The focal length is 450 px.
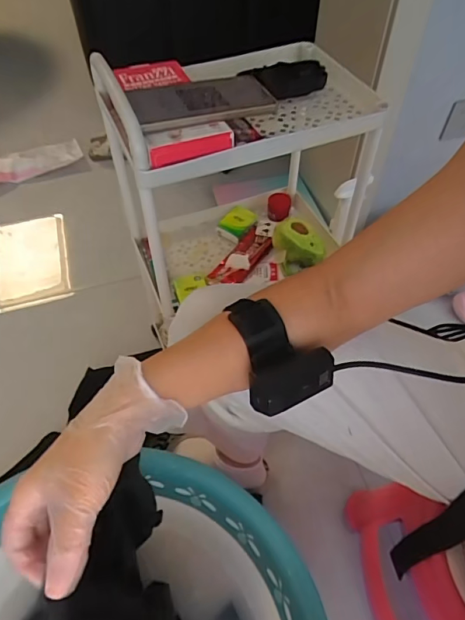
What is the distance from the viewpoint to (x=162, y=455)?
17.20 inches

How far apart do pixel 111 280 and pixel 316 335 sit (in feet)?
2.646

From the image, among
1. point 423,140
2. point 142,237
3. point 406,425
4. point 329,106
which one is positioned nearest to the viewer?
point 406,425

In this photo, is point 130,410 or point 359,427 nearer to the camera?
point 130,410

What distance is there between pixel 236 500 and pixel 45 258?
0.939 metres

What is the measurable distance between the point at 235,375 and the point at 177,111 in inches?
10.82

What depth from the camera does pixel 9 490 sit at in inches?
16.59

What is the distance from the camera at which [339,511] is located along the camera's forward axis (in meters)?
0.765

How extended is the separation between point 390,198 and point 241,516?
91.2cm

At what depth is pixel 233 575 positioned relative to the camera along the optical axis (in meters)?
0.477

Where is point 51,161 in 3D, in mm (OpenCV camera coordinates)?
(-525, -432, 1314)

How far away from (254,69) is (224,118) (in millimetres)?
156

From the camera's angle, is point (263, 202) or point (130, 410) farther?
point (263, 202)

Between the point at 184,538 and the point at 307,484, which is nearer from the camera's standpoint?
the point at 184,538

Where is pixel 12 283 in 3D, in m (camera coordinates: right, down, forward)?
(-0.532, -0.064, 1.095)

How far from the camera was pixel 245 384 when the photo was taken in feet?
1.206

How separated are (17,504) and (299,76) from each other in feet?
1.878

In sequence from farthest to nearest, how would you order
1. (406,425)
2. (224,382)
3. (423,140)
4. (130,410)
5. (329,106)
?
(423,140) > (329,106) > (406,425) > (224,382) > (130,410)

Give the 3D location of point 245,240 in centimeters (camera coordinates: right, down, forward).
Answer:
(2.1, -11.4, 74.2)

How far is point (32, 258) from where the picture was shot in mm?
1150

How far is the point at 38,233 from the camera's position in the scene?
1187 mm

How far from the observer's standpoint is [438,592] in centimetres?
52.6

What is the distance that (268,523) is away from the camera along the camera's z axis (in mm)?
410
